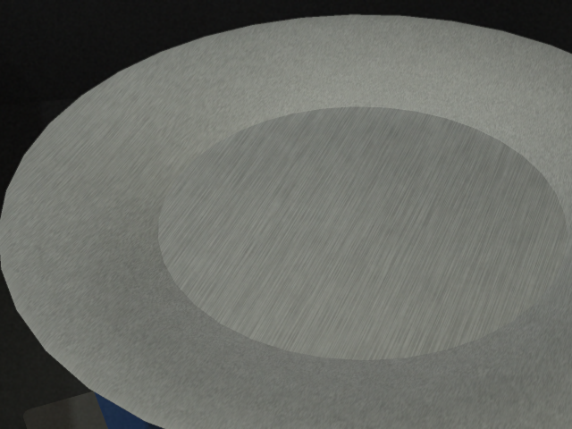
Query: Figure out whether the plate at [340, 231] or the spot at [380, 3] is nearer the camera.
A: the plate at [340, 231]
B: the spot at [380, 3]
Result: A
Query: From the camera's point of view, is the spot at [39, 79] or the spot at [111, 406] farther away?
A: the spot at [111, 406]
B: the spot at [39, 79]
Result: B
Query: what depth is the spot at [337, 0] at
A: 11 in
B: 22 in
Result: B
Query: In terms of distance to the camera, which is greater: the spot at [15, 181] or the spot at [246, 12]?
A: the spot at [15, 181]
B: the spot at [246, 12]
Result: B
